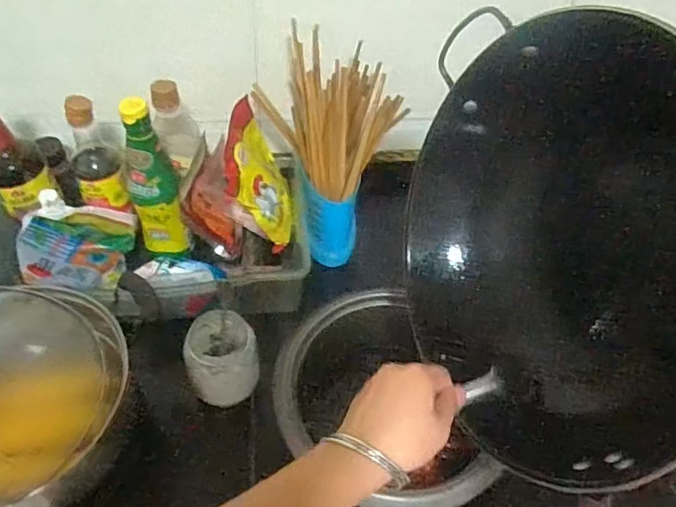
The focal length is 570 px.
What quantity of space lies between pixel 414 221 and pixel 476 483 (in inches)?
10.23

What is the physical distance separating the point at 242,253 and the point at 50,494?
0.415 m

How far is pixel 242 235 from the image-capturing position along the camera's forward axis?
0.895m

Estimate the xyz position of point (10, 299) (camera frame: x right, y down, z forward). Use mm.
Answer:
(-396, 55, 686)

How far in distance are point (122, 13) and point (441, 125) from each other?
734 millimetres

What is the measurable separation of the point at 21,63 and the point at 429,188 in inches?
29.42

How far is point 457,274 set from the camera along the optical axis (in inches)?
22.45

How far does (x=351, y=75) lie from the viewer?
73.3cm

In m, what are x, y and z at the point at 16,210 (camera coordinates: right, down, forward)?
(-0.415, -0.056, 0.733)

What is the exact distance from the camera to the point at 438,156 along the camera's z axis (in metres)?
0.546

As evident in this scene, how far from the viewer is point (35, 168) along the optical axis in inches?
28.75

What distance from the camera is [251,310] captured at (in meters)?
0.755

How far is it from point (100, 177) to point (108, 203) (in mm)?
37

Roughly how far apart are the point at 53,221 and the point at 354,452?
0.580m

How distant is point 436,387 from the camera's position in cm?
42.5

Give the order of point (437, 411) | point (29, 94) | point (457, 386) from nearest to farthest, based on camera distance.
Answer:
point (437, 411)
point (457, 386)
point (29, 94)

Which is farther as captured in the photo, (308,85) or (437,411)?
(308,85)

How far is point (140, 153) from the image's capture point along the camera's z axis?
27.28 inches

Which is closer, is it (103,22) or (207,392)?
(207,392)

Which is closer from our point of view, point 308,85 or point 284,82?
point 308,85

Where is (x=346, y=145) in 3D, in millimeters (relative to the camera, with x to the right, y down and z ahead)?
(11, -146, 765)

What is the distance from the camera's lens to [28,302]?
709 mm

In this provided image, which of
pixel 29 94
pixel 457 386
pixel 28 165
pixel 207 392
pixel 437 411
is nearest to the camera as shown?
pixel 437 411
